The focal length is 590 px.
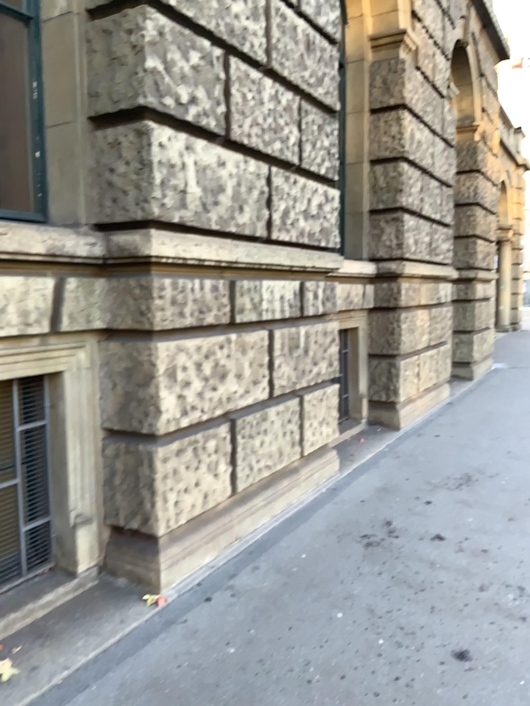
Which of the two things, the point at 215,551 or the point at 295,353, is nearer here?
the point at 215,551

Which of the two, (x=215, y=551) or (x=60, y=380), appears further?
(x=215, y=551)

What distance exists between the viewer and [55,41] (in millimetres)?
2889

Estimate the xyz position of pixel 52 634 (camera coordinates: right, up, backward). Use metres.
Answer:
(-0.90, -1.23, -2.52)

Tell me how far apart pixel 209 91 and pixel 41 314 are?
1.48 metres

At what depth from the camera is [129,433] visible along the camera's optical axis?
9.66ft

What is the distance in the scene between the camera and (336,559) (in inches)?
129

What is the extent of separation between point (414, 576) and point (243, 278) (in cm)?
189

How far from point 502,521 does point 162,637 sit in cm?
235

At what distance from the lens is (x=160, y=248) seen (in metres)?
2.86

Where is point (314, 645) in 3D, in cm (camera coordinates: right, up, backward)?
(22, -128, -251)

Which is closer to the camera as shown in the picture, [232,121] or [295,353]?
[232,121]

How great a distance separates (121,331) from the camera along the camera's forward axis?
9.48ft

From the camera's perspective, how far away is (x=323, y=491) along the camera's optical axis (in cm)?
434

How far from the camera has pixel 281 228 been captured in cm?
385

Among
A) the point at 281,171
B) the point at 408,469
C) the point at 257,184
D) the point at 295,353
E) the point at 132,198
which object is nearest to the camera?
the point at 132,198

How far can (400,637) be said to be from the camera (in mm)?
2572

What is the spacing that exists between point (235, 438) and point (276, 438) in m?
0.52

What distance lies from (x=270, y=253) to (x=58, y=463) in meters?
1.77

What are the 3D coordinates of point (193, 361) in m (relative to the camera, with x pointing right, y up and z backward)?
(-0.37, -0.08, -3.07)

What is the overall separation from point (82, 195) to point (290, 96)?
1.70m

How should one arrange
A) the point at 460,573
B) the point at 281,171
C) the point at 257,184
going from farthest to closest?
1. the point at 281,171
2. the point at 257,184
3. the point at 460,573

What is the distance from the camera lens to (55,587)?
2.75 meters
